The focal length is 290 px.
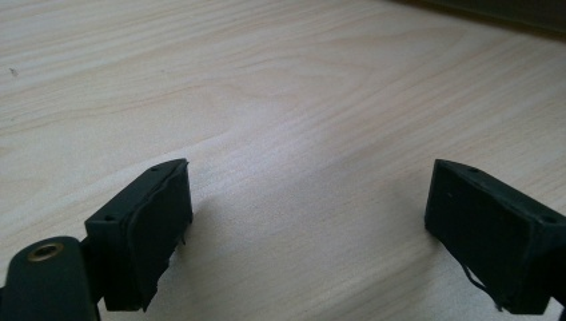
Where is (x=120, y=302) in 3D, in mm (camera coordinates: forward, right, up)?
(64, -36, -32)

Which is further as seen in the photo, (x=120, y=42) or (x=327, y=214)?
(x=120, y=42)

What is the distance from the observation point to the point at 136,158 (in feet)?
0.384

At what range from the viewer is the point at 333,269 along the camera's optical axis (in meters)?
0.097

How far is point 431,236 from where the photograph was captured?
0.101 metres

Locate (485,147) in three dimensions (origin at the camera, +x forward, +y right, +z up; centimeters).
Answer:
(11.6, 8.2, 0.5)

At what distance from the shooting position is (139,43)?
0.482 feet

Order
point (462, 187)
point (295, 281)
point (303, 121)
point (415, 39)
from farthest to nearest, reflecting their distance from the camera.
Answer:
point (415, 39), point (303, 121), point (295, 281), point (462, 187)

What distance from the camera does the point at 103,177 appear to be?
0.113m

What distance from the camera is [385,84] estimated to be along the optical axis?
132 millimetres

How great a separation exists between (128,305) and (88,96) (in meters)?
0.106

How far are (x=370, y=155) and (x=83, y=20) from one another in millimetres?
166

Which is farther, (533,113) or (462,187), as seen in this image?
(533,113)

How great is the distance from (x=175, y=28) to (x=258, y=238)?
11.8 centimetres

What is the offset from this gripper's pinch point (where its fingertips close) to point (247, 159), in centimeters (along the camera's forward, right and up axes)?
(0.2, -2.4, 0.8)

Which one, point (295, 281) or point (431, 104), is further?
point (431, 104)

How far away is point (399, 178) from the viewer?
0.111 m

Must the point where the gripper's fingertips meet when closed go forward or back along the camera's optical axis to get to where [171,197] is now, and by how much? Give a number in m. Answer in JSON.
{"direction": "back", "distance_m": 0.035}

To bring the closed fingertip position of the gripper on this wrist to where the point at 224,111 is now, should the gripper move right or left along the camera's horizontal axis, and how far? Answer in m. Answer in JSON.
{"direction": "left", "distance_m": 0.035}

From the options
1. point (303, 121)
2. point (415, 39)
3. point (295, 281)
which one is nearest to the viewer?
point (295, 281)

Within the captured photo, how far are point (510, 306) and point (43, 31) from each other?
0.727ft

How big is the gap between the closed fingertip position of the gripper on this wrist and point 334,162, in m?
0.013

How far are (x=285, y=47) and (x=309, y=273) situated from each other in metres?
0.105

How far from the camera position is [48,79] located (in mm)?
137

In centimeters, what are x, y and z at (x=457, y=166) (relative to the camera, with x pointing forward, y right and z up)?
(8.0, 4.8, -0.2)

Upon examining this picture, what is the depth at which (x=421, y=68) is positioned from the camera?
5.35 inches

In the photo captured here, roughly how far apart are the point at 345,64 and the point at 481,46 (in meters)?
0.070
